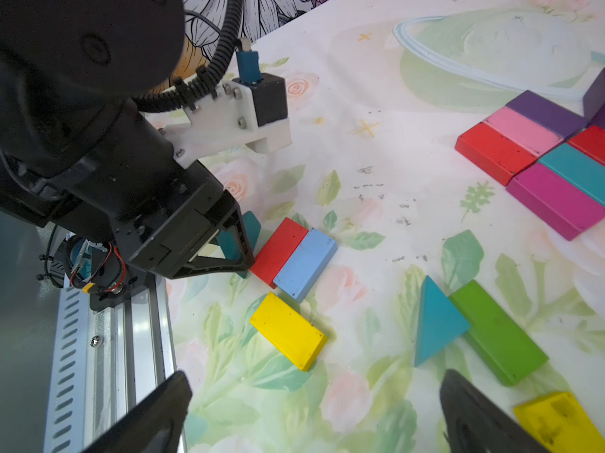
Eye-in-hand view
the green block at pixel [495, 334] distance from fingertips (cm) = 14
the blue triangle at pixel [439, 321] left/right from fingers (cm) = 8 to the right
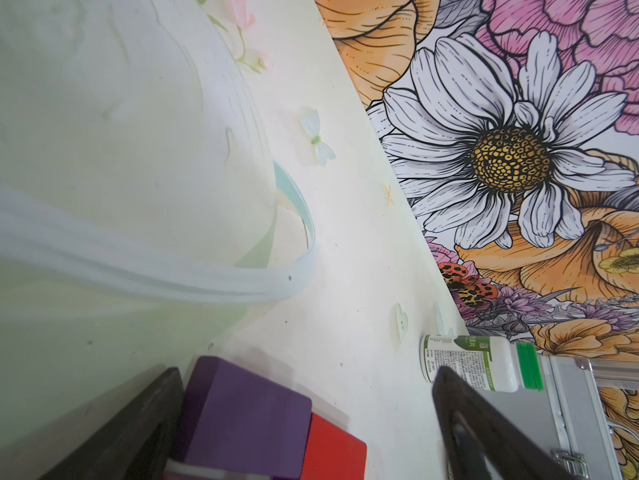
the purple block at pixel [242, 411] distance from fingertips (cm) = 3
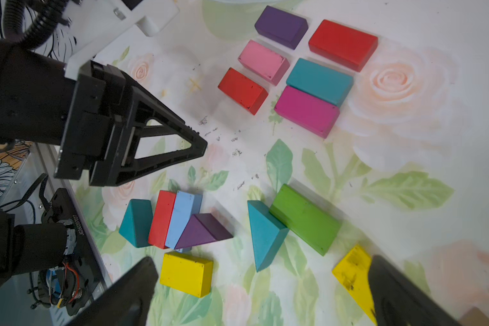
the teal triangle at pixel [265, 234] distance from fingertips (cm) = 10
